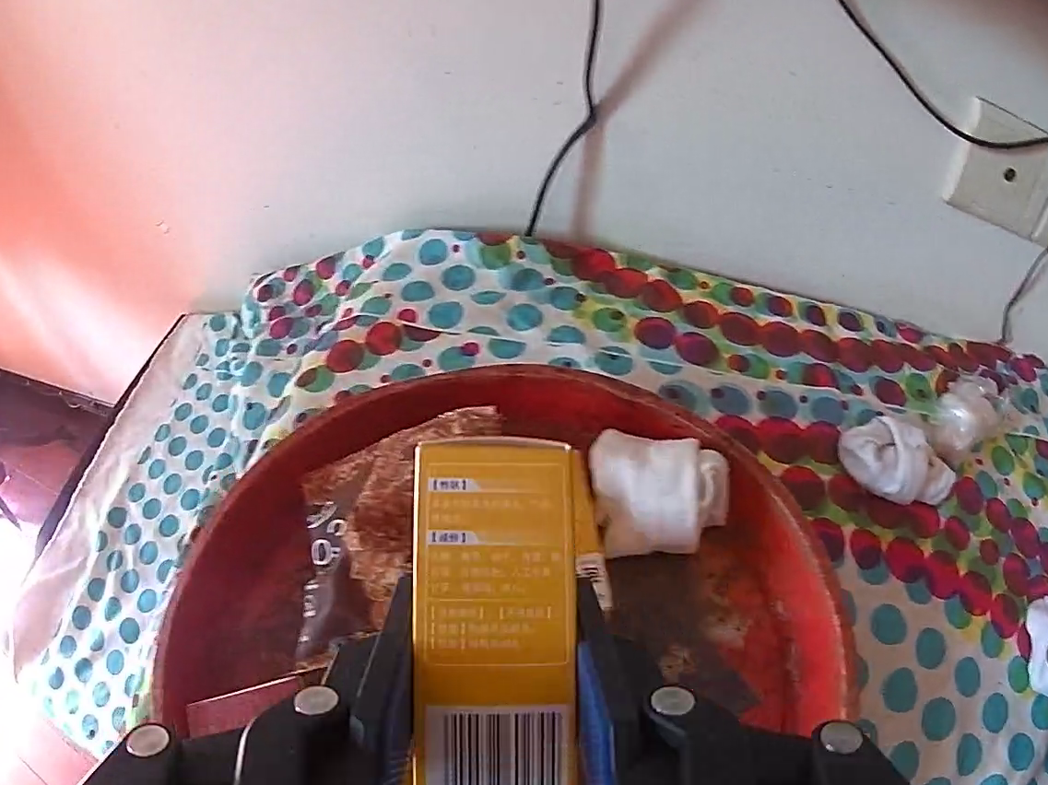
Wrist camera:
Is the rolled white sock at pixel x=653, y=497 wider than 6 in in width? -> no
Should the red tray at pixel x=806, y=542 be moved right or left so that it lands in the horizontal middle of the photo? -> left
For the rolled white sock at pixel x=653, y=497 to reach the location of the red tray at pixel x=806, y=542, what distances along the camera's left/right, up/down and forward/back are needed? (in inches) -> right: 3.0 in, down: 0.9 in, back: 0.5 in
